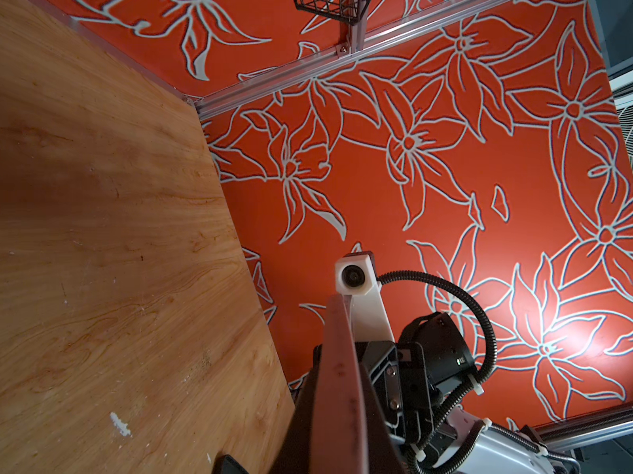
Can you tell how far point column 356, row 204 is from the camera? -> Approximately 669 millimeters
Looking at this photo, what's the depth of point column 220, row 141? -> Approximately 688 millimeters
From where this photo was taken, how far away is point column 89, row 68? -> Approximately 343 millimeters
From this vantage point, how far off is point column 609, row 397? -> Approximately 657 millimeters
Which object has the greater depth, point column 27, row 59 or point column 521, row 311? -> Point column 521, row 311
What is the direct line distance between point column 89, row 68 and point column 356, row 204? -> Approximately 519 millimeters
